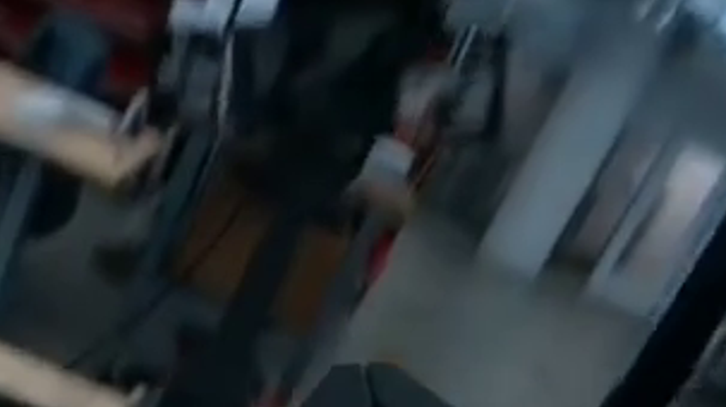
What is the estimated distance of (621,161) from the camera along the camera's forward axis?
17.532 feet

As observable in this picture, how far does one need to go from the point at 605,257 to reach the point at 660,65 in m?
1.285

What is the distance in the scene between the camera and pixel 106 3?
4.720 meters

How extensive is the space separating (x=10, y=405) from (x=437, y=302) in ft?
14.356

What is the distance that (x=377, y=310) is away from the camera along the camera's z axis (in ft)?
14.760

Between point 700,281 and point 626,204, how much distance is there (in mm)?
4900

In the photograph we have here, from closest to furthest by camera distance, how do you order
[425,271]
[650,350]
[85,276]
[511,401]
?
1. [650,350]
2. [85,276]
3. [511,401]
4. [425,271]

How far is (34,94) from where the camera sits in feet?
7.955

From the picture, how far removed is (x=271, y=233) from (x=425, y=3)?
0.334 m

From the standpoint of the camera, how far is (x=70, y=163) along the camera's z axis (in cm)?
207.6

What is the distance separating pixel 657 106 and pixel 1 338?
4.321 metres

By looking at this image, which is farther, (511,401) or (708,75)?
(708,75)

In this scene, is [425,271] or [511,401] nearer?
[511,401]

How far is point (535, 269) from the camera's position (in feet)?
17.918

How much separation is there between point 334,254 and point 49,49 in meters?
1.369

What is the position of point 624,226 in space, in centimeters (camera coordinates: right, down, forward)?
(174.0, 16.6, 537.5)

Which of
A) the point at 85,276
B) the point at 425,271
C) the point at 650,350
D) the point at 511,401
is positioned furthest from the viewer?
the point at 425,271

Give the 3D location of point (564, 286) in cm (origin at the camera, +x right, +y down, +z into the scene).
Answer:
(138.9, 58.7, 551.1)

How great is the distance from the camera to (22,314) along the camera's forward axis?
2.713 metres

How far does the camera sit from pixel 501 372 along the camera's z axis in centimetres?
448.2

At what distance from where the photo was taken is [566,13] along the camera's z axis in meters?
5.230

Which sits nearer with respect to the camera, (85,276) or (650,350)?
(650,350)

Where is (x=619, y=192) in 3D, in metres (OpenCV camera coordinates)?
(1.697, -0.059, 5.361)
